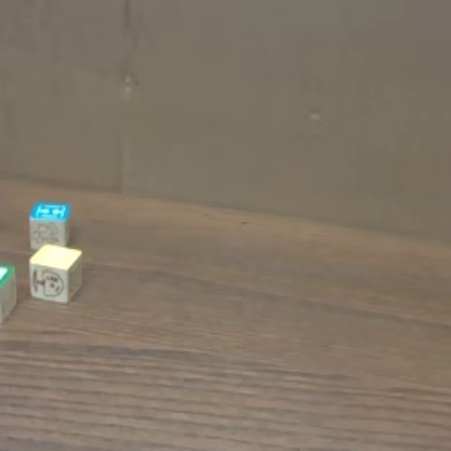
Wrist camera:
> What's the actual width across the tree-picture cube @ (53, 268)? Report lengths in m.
0.037
